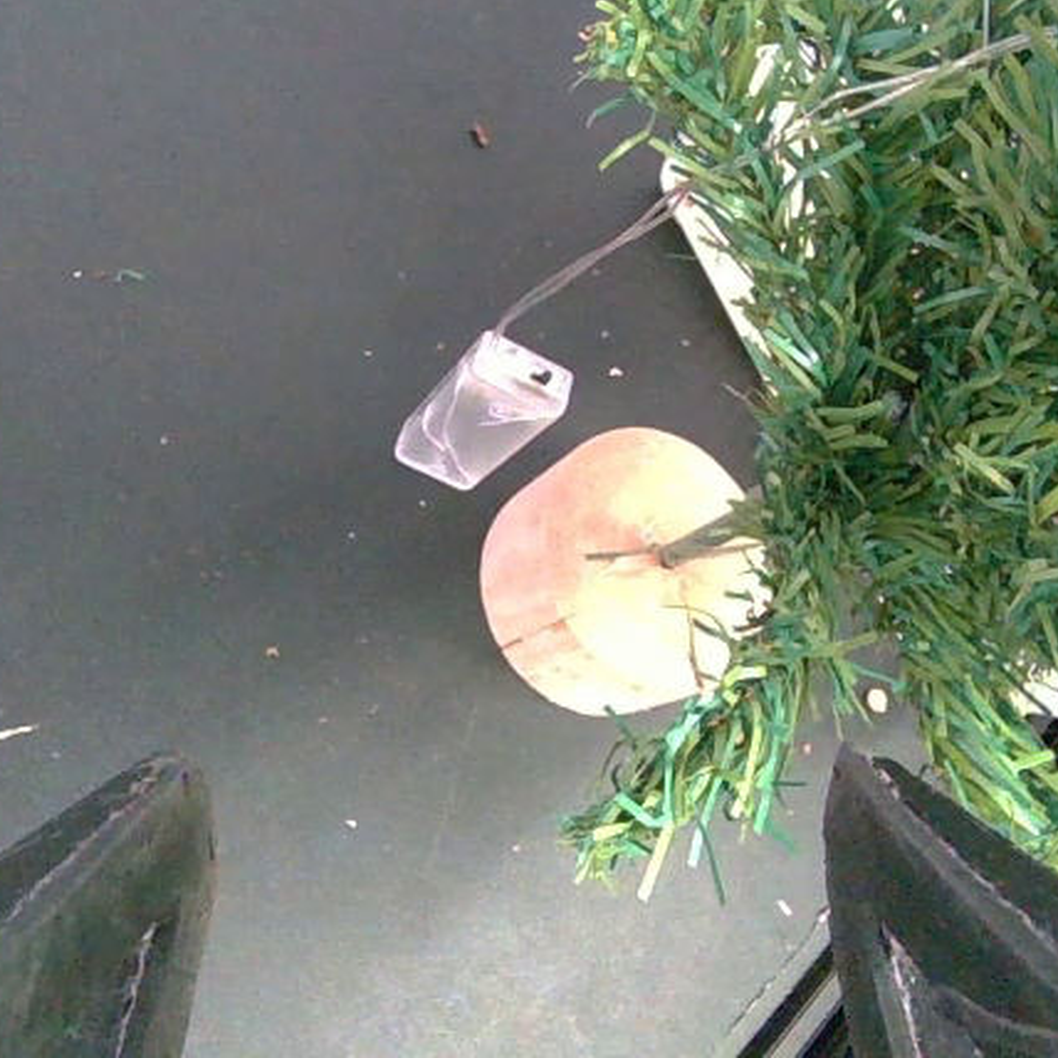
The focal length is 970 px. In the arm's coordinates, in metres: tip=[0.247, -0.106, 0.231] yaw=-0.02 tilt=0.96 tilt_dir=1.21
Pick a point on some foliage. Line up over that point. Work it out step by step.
Foliage: pixel (1029, 310)
Going straight down, the gripper lands at: (195, 876)
Gap right in the picture ≈ 0.105 m
Gap up in the picture ≈ 0.093 m
Picture right, in the arm's axes = (cos(yaw), sin(yaw)) = (cos(-0.02), sin(-0.02)) = (1.000, -0.020)
Picture up, in the arm's axes = (-sin(yaw), cos(yaw)) = (0.020, 1.000)
Move = gap right × picture right + gap up × picture up = 0.105 × (1.000, -0.020) + 0.093 × (0.020, 1.000) = (0.107, 0.091) m
New position = tip + move = (0.247, -0.106) + (0.107, 0.091) = (0.354, -0.015) m
Length of the move = √(0.107² + 0.091²) = 0.140 m
Lined up to begin with (within 0.02 m)? 0.140 ≥ 0.02, so no
